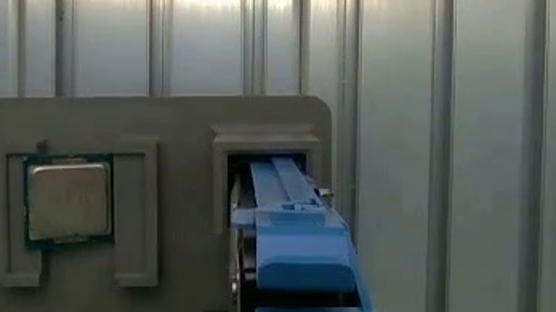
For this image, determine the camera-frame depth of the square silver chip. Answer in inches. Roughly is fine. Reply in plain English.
10 inches, roughly.
